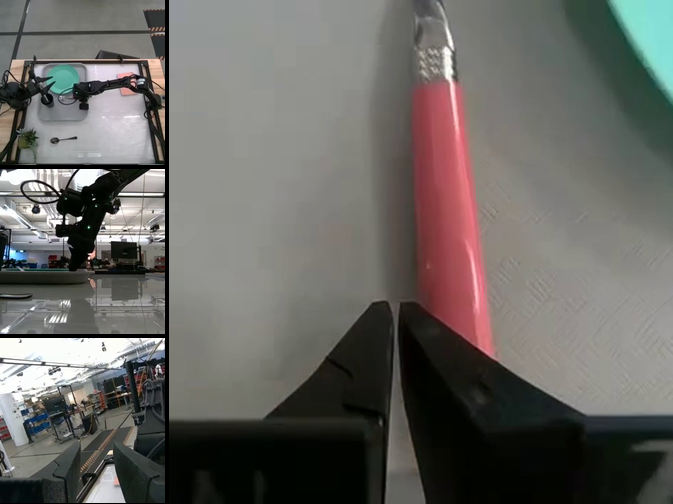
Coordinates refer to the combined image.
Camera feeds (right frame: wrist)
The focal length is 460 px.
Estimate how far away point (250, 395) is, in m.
0.122
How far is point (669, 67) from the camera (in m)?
0.123
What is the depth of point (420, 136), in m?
0.117
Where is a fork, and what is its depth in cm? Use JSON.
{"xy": [447, 196], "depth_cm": 11.3}
